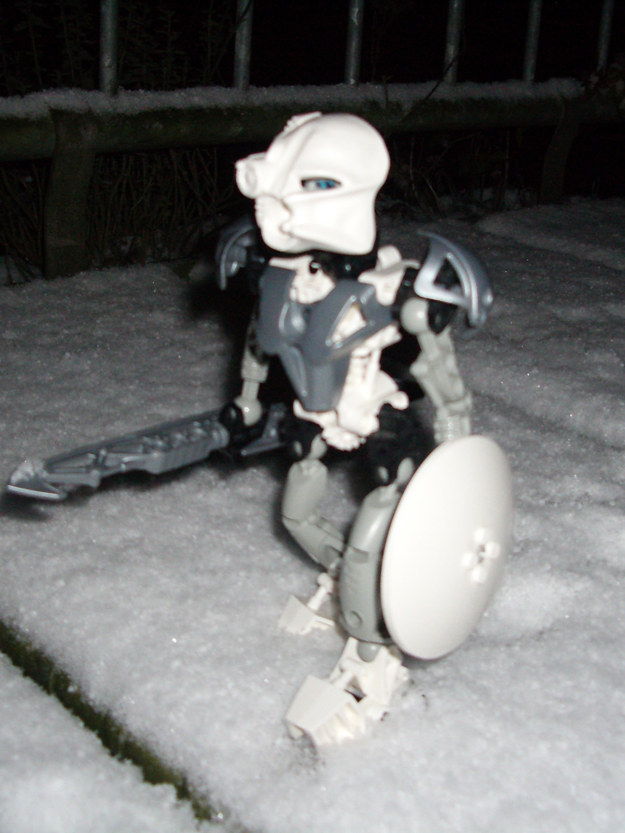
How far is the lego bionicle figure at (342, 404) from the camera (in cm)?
34.5
